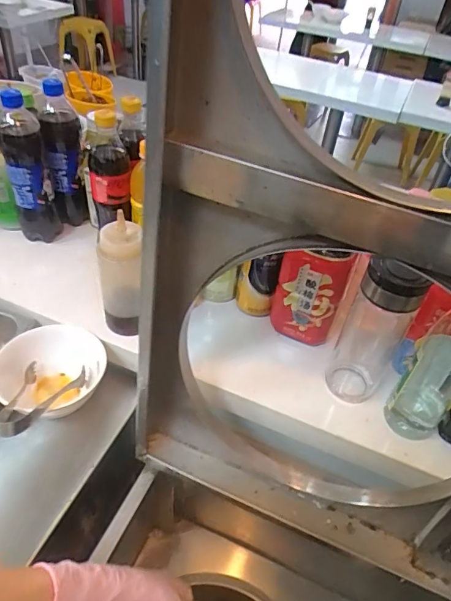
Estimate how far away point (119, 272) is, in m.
0.568
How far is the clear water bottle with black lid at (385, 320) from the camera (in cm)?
55.8
